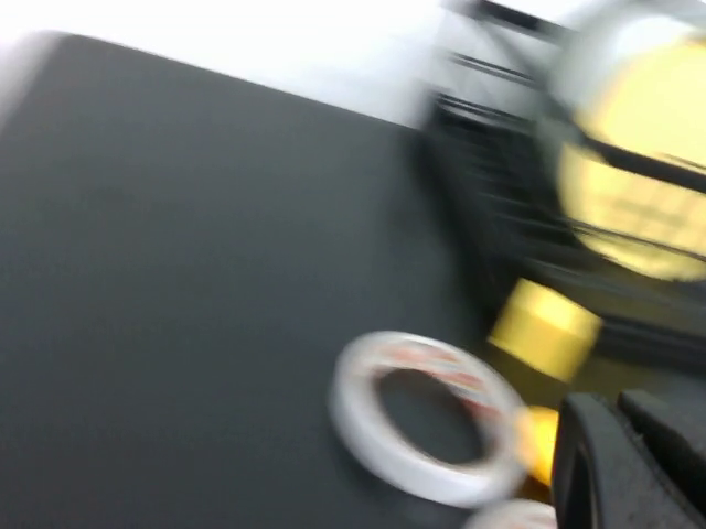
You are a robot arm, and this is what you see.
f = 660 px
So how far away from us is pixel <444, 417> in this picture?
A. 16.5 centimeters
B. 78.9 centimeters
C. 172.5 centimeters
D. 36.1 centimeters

D.

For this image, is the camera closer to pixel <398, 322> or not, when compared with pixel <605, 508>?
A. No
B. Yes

A.

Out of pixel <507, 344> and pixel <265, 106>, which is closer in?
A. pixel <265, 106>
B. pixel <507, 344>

B.

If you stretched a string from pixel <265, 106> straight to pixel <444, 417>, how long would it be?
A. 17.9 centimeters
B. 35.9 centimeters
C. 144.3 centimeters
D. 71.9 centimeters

B.

